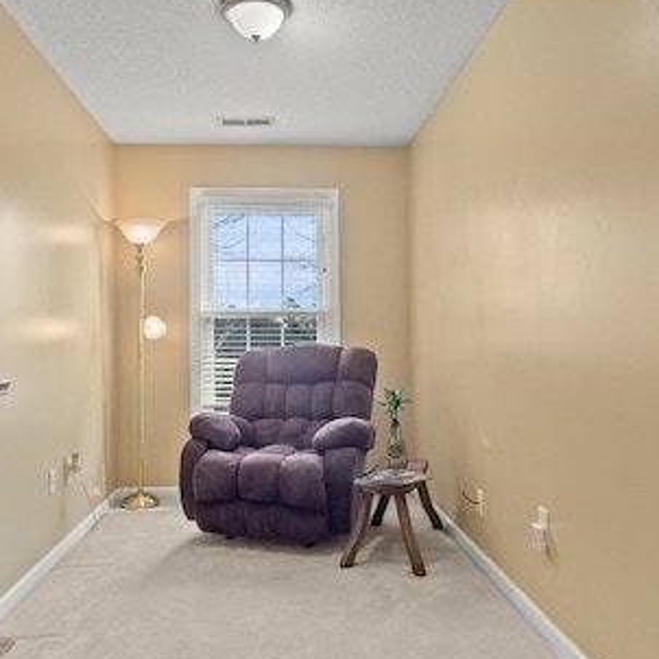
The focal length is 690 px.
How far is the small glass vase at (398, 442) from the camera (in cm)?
357.4
